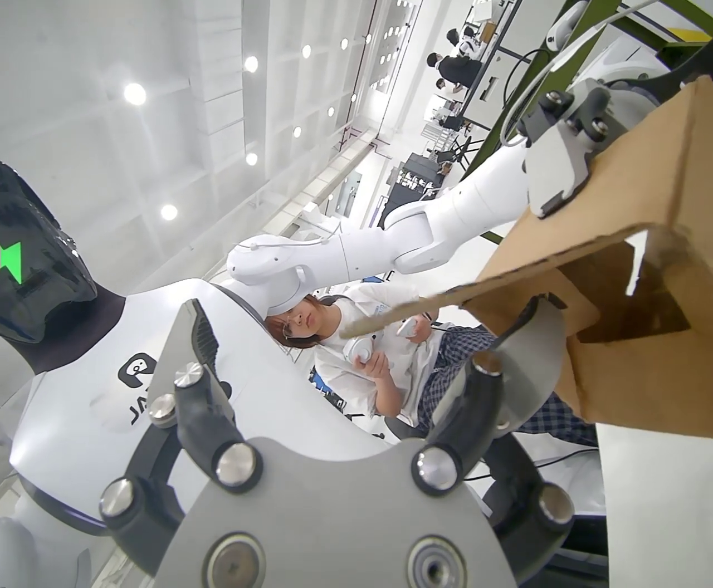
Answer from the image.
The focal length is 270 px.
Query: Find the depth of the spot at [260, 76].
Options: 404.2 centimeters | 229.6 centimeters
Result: 404.2 centimeters
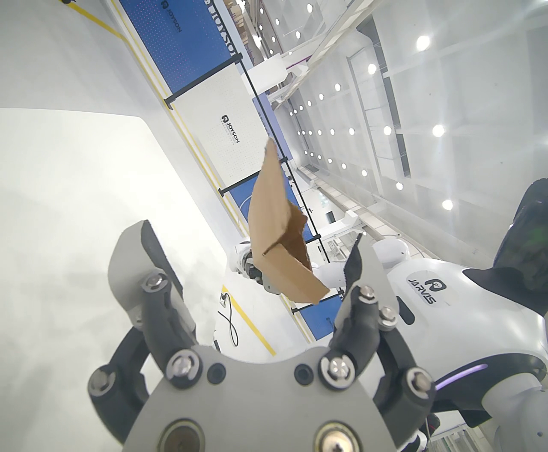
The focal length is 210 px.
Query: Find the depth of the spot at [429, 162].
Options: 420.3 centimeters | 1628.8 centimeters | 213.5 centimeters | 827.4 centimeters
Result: 420.3 centimeters
